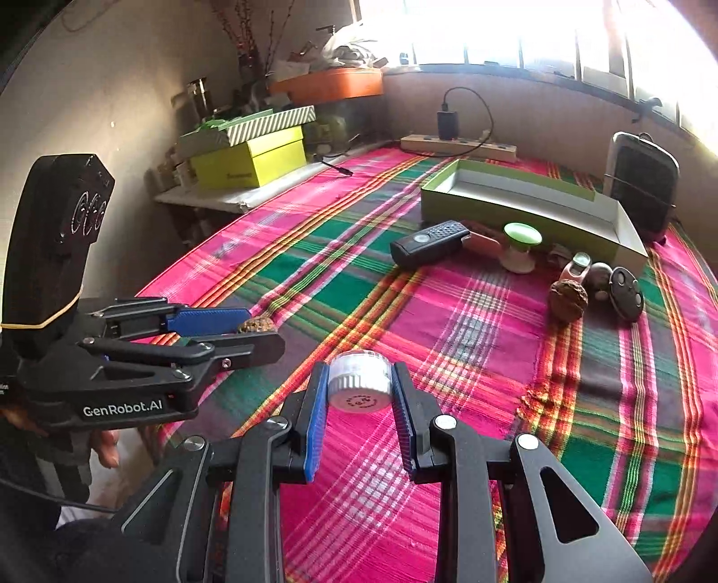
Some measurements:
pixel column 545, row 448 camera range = 5.6 centimeters
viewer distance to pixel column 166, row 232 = 86.9 centimeters
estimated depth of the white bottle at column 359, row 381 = 10.0 centimeters
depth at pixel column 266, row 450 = 6.3 centimeters
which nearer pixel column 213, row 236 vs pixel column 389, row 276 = pixel column 389, row 276
